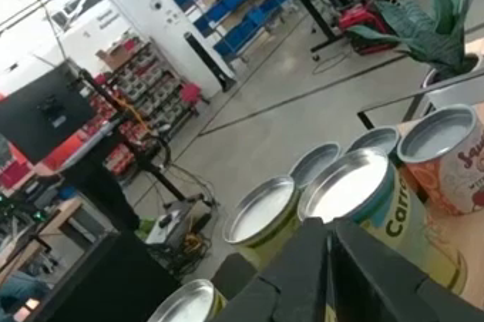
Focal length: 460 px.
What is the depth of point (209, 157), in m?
4.20
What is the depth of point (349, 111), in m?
3.02
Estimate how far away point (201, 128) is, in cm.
507.2
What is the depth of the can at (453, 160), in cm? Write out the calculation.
Real span ~ 8.0 cm
Edges: (427, 117), (482, 207)
Span in the image = sqrt((482 - 427)**2 + (207 - 117)**2) = 105 px
Distance = focal length * real span / span in the image = 460 * 8.0 / 105 = 35.0 cm
